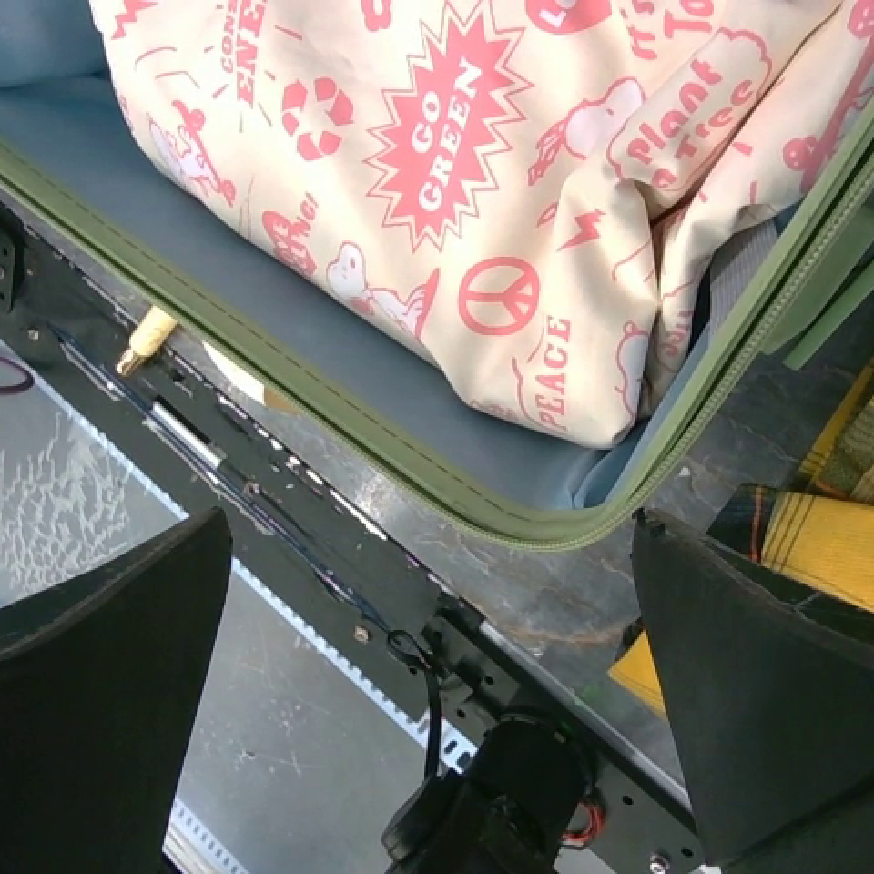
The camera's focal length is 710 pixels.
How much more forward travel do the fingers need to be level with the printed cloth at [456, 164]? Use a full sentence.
The axial distance from the jaws to the printed cloth at [456, 164] is 14.8 centimeters.
